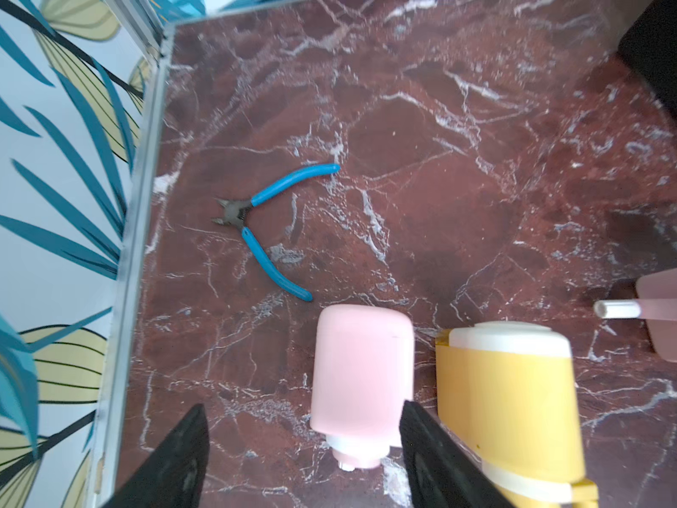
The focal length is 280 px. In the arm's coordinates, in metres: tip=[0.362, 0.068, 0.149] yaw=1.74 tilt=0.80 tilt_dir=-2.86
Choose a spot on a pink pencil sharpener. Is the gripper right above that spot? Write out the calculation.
Pink pencil sharpener: at (361, 374)
Spot straight below the gripper: (319, 390)
Offset right in the image ~ 0.022 m
Offset up in the image ~ 0.008 m
Image right, in the arm's axes = (cos(yaw), sin(yaw)) = (cos(1.74), sin(1.74)) = (-0.168, 0.986)
Image up, in the arm's axes = (-sin(yaw), cos(yaw)) = (-0.986, -0.168)
Move = offset right * image right + offset up * image up = 0.022 * (-0.168, 0.986) + 0.008 * (-0.986, -0.168) = (-0.012, 0.020) m
Goal = tip + move = (0.362, 0.068) + (-0.012, 0.020) = (0.350, 0.088) m
Distance to move = sqrt((-0.012)**2 + 0.020**2) = 0.023 m
Lined up (within 0.02 m)? 0.023 >= 0.02, so no
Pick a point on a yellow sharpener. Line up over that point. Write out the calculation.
Yellow sharpener: at (505, 396)
Spot straight below the gripper: (319, 390)
Offset right in the image ~ 0.090 m
Offset up in the image ~ -0.001 m
Image right, in the arm's axes = (cos(yaw), sin(yaw)) = (cos(1.74), sin(1.74)) = (-0.168, 0.986)
Image up, in the arm's axes = (-sin(yaw), cos(yaw)) = (-0.986, -0.168)
Move = offset right * image right + offset up * image up = 0.090 * (-0.168, 0.986) + (-0.001) * (-0.986, -0.168) = (-0.014, 0.089) m
Goal = tip + move = (0.362, 0.068) + (-0.014, 0.089) = (0.348, 0.157) m
Distance to move = sqrt((-0.014)**2 + 0.089**2) = 0.090 m
Lined up to begin with (within 0.02 m)? 0.090 >= 0.02, so no
